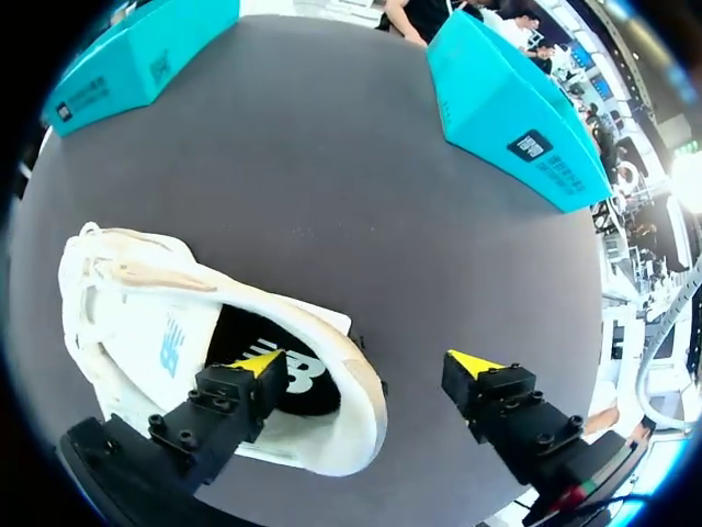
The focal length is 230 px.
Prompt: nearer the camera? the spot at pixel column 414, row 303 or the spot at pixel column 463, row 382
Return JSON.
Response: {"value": "spot at pixel column 463, row 382"}

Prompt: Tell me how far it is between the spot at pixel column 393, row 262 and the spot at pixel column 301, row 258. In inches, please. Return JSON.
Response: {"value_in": 3.2}

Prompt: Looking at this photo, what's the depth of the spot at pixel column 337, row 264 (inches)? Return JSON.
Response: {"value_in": 7.5}

